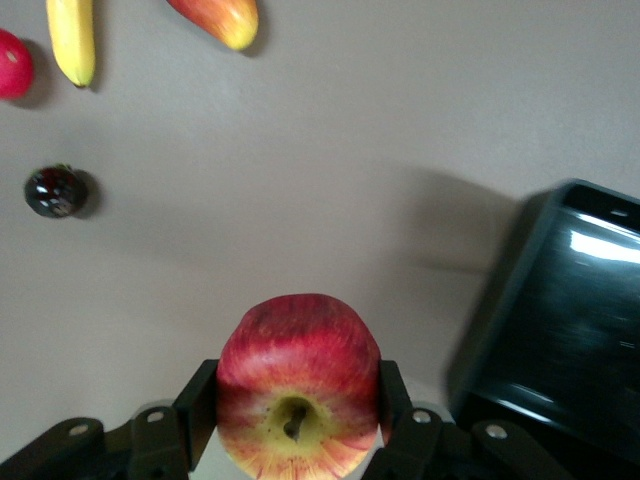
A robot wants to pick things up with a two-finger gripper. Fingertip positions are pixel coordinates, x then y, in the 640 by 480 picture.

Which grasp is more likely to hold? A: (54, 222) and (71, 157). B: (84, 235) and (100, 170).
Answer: A

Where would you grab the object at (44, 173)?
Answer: [[52, 157], [75, 224]]

